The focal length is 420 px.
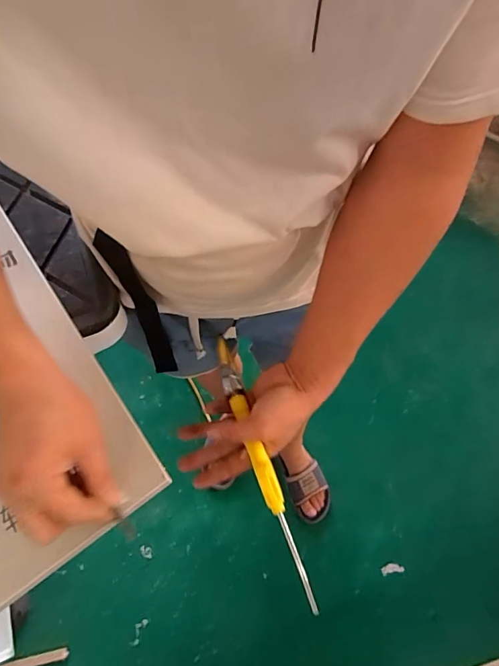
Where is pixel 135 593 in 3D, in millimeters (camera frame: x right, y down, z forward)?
(-303, 688, 1114)

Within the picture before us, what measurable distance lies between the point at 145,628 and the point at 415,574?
0.728 m

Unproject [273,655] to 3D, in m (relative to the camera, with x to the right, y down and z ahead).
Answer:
(0.059, 0.792, 1.040)

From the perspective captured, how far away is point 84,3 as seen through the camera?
200 millimetres

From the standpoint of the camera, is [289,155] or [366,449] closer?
[289,155]

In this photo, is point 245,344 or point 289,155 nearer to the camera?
point 289,155

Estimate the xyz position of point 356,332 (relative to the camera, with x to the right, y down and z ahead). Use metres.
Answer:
(0.106, -0.002, 0.411)

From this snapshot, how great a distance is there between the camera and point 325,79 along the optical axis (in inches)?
8.97

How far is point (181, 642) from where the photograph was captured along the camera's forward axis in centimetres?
106.7

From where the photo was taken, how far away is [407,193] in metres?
0.341

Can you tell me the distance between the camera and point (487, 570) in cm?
116.4

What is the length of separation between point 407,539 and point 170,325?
101.6 cm

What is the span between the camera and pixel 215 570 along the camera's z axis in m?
1.135

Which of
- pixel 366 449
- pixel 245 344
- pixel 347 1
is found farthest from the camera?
pixel 366 449

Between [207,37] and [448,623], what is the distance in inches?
54.05

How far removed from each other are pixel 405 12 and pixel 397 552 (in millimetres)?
1273

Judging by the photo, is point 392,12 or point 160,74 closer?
point 392,12

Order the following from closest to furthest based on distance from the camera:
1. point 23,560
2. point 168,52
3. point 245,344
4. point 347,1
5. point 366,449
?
1. point 347,1
2. point 168,52
3. point 23,560
4. point 245,344
5. point 366,449

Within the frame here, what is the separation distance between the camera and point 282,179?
1.050 ft

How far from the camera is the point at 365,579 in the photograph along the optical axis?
1127mm

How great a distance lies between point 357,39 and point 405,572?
1.287 meters

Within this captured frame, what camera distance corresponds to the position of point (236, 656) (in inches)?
41.24

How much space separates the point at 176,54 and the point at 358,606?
1264 millimetres
